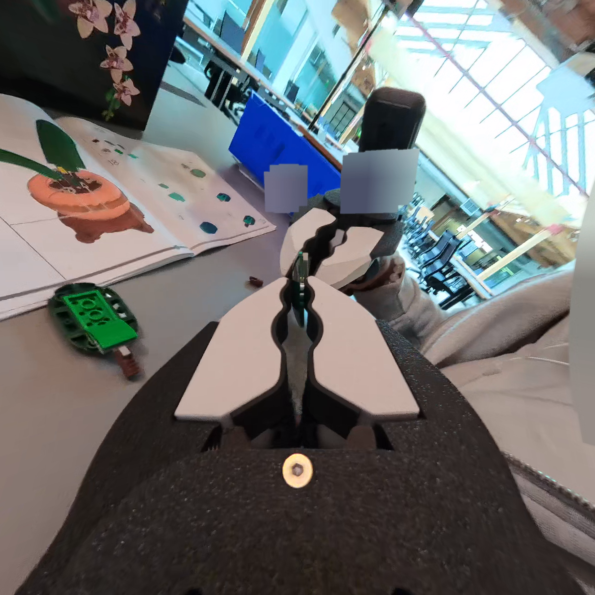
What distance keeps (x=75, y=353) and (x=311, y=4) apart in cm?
726.8

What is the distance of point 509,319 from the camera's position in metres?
0.268

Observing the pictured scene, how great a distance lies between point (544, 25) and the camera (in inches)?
106.07

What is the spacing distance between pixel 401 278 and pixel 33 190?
33.0 cm

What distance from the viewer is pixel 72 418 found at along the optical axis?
109 mm

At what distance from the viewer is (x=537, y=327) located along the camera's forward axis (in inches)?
10.13

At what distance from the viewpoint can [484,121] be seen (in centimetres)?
475.6

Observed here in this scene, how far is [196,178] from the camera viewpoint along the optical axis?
339 mm

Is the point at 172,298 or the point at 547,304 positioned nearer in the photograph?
the point at 172,298

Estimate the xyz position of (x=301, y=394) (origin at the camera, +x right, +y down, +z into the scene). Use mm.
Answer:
(4, 79, 201)

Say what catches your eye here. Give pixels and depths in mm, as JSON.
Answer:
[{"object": "blue bin", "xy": [273, 151], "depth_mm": 437}, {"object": "open instruction booklet", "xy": [129, 209], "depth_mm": 201}]

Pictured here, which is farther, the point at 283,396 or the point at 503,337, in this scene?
the point at 503,337

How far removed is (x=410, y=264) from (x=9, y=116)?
5301 millimetres

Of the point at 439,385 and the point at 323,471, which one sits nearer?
the point at 323,471

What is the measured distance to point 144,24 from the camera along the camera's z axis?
0.806ft

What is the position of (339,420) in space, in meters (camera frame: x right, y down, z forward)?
(0.012, 0.034, 0.069)

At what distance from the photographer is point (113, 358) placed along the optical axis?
0.440ft

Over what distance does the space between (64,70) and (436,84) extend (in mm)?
6432
